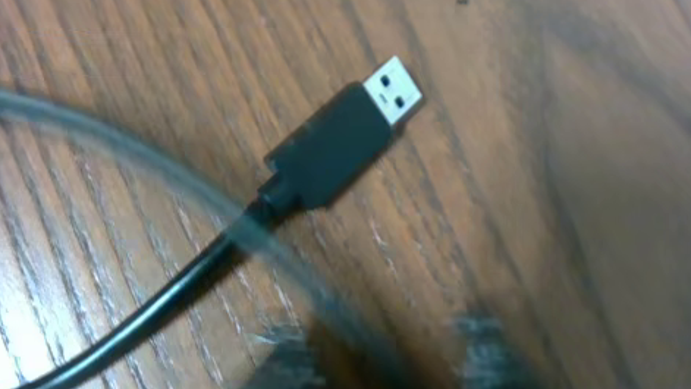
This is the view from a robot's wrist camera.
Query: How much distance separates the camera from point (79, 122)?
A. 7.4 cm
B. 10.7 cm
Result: B.
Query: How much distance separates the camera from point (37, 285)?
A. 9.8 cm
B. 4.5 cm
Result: A.
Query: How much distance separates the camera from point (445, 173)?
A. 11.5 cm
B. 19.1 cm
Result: A.
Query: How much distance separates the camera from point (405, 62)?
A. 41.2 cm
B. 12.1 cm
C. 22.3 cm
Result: B.
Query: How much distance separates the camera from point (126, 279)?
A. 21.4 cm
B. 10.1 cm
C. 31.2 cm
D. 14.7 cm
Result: B.
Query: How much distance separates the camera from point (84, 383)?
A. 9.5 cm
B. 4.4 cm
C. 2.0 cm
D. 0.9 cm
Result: A.
